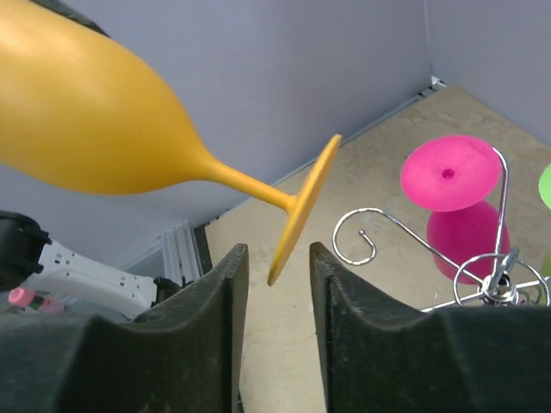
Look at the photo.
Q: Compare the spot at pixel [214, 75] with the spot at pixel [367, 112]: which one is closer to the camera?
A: the spot at pixel [214, 75]
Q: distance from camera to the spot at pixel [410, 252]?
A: about 612 mm
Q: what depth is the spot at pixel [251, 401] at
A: about 581 mm
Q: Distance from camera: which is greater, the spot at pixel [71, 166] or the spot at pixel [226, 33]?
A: the spot at pixel [226, 33]
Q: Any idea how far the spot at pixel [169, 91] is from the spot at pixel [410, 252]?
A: about 551 mm
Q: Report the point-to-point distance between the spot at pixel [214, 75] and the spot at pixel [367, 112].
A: about 401 mm
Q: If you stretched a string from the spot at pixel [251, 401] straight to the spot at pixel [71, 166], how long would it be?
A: about 558 mm
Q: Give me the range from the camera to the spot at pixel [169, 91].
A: about 163 mm
